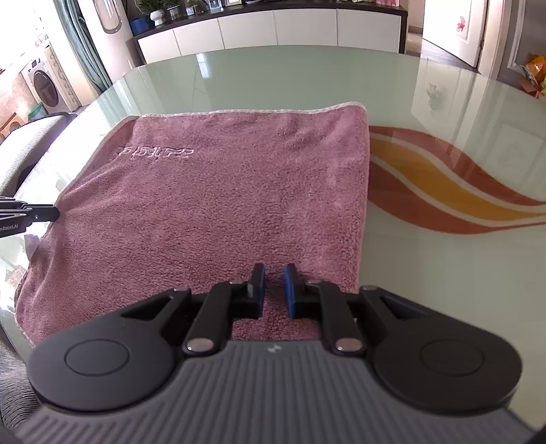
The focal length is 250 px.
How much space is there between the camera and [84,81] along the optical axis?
5.578 ft

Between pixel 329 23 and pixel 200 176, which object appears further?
pixel 329 23

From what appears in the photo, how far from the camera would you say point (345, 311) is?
7.4 cm

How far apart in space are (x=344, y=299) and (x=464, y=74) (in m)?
0.559

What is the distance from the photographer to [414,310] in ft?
0.224

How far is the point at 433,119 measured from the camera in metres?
0.267

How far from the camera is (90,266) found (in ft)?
0.621

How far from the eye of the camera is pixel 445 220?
0.185 metres

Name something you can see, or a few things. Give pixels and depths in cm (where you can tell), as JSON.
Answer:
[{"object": "chair", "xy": [30, 143]}, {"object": "pale green glass table", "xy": [443, 290]}, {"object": "towel", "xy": [222, 191], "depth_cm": 22.3}]

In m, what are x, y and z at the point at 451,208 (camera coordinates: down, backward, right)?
(-0.003, -0.190, 0.162)

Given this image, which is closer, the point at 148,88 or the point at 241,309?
the point at 241,309

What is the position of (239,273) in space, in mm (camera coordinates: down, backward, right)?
(43, -174, -24)

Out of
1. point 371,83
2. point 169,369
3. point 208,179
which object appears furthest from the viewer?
point 371,83

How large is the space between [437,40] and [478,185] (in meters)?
2.728

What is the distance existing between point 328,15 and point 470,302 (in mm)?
1604

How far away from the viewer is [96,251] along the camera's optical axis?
198 millimetres

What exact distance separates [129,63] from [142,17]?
0.446m

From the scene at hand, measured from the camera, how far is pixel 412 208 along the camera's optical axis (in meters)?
0.197
